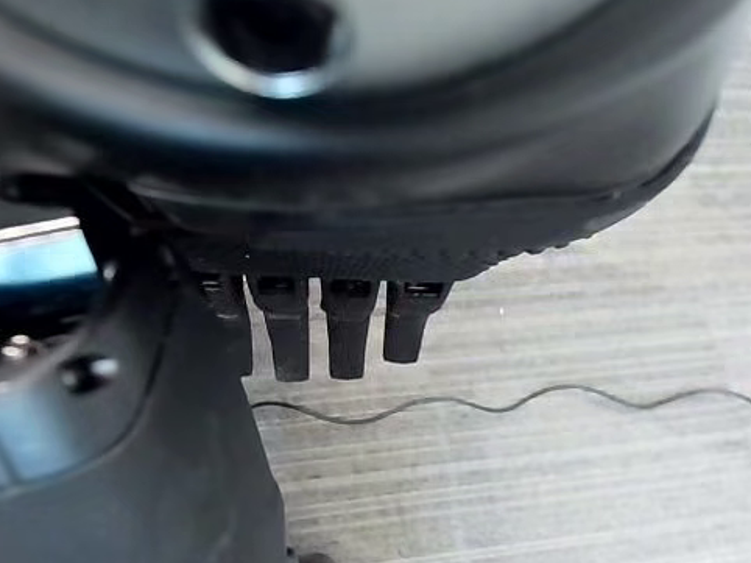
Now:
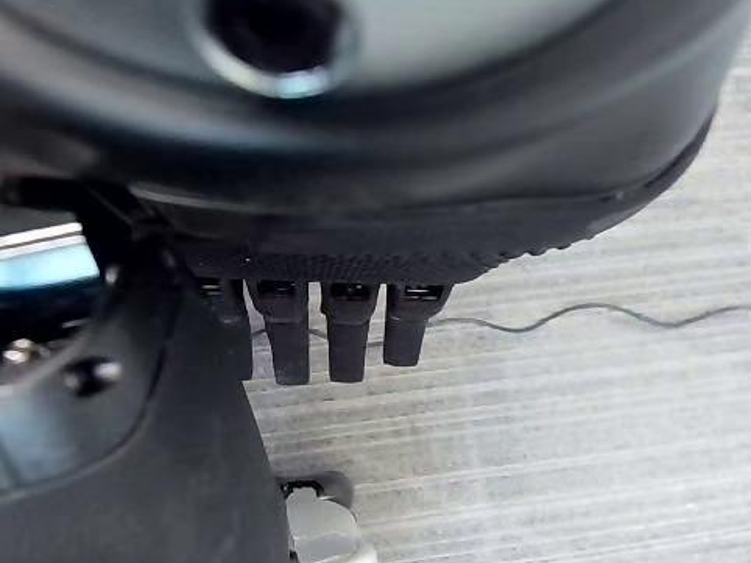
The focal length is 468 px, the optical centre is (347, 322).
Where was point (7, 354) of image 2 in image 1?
on the gripper
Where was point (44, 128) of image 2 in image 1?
on the gripper
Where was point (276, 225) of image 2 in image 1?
on the gripper
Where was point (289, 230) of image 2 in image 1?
on the gripper
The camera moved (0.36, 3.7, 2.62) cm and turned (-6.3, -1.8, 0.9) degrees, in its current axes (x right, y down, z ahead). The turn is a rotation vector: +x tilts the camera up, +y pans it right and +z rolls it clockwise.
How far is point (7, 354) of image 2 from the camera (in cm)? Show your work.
In image 1: it moves with the camera, so can't triangulate
Estimated depth ≈ 5.6 cm
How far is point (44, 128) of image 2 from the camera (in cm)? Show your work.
In image 1: it moves with the camera, so can't triangulate
Estimated depth ≈ 5.0 cm
